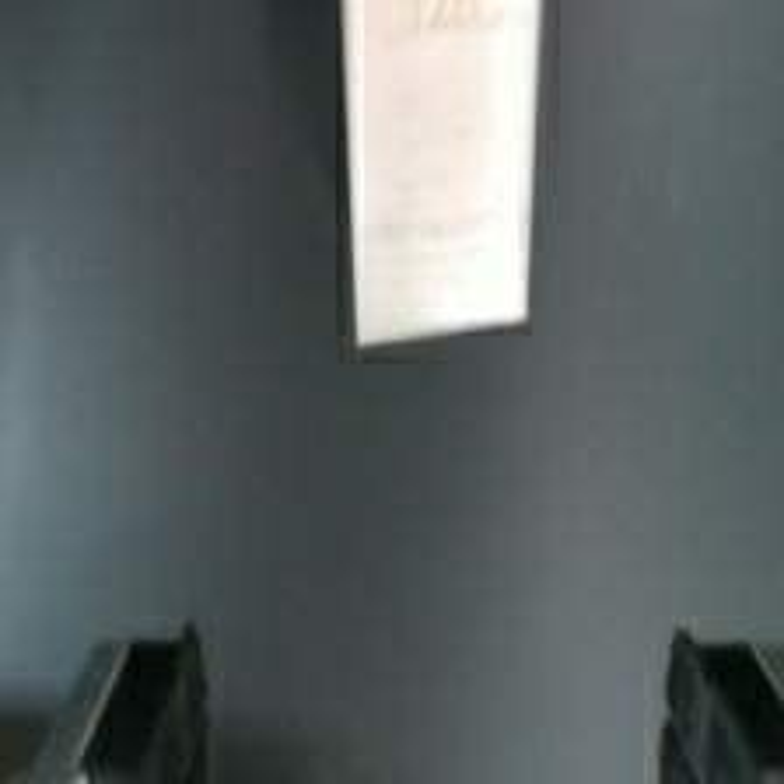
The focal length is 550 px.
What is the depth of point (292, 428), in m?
0.135
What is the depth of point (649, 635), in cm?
16.1
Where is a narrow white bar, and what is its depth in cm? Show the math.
Location: (442, 92)
Opposite edges: (351, 173), (533, 173)
Apparent size = 533 - 351 = 182 px
True size: about 3.1 cm
Depth = focal length * true size / apparent size = 550 * 3.1 / 182 = 9.4 cm
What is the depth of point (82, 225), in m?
0.119
